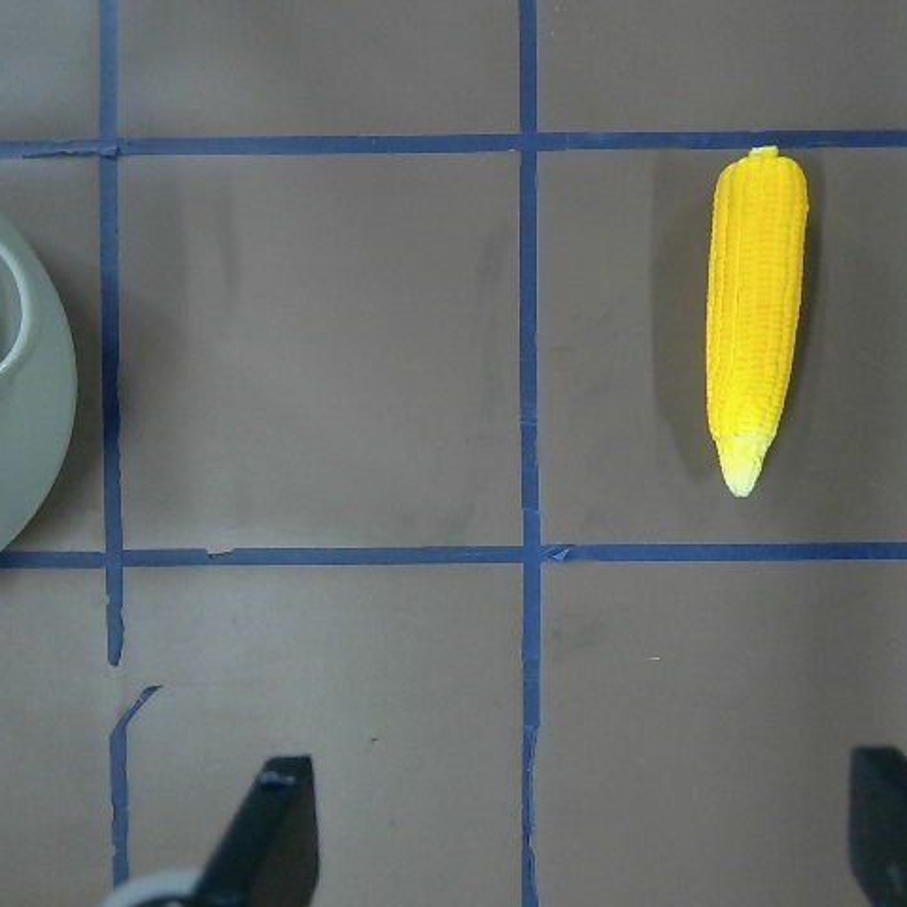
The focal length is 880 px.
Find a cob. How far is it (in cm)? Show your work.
Pixel: (758, 235)
Edge pixels: (738, 496), (765, 147)
Apparent span = sqrt((765 - 738)^2 + (496 - 147)^2) = 350 px
Physical span: about 18.8 cm
Distance from the camera = focal length * physical span / apparent span = 880 * 18.8 / 350 = 47.3 cm
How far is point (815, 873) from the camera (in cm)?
52.3
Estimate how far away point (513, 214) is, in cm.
50.6
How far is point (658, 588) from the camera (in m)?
0.516
